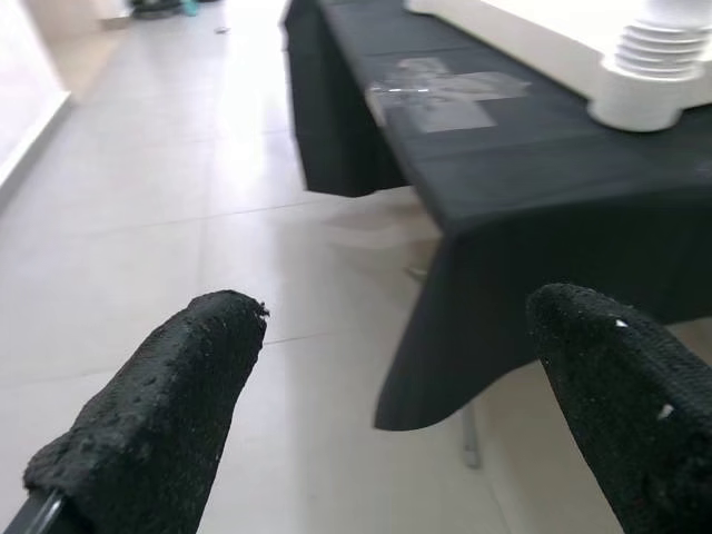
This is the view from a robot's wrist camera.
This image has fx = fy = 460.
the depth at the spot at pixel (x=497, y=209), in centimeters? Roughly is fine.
32 cm
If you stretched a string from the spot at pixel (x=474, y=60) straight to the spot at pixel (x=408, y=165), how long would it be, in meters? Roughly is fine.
0.25 m
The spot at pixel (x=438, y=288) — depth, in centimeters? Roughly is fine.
35 cm
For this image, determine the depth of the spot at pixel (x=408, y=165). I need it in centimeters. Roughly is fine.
39 cm
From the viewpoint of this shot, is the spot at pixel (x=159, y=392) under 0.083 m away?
Yes
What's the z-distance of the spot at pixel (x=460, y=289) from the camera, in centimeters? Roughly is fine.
35 cm
